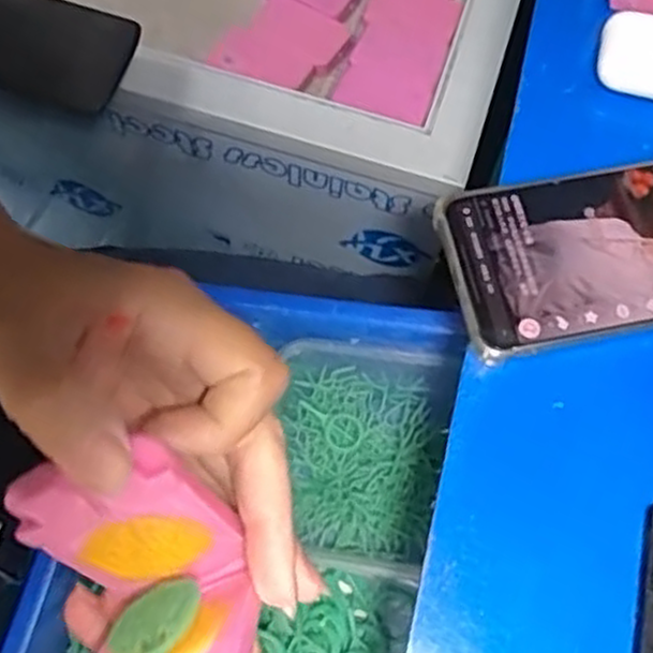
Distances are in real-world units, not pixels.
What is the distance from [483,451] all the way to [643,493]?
63mm

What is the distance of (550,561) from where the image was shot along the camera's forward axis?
0.984 ft

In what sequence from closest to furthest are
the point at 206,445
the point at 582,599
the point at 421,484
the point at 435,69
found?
the point at 206,445, the point at 582,599, the point at 421,484, the point at 435,69

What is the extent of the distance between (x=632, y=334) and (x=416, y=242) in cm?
30.6

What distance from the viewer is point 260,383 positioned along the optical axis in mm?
222

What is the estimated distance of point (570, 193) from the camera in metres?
0.346

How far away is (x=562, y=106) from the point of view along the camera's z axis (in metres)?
0.374

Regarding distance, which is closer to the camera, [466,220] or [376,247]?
[466,220]

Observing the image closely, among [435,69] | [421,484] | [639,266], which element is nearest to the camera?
[639,266]

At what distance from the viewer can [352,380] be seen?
0.440 meters

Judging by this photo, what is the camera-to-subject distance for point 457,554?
0.298 meters

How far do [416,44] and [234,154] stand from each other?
0.164 metres

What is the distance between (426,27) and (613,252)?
1.136ft

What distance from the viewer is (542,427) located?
1.038 feet

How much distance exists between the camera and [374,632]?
406mm

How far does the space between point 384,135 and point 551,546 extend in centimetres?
32.1

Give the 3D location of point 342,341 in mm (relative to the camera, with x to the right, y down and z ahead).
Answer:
(9, 8, 429)

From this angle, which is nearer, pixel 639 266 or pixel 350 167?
pixel 639 266

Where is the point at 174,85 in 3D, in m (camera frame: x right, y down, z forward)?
(-0.104, -0.166, 0.550)

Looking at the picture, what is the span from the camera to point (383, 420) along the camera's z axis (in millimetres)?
440

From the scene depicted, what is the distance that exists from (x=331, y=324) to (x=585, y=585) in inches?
7.26

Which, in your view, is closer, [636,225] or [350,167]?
[636,225]

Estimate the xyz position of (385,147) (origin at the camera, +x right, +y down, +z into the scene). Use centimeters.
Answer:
(4.0, -12.0, 53.5)
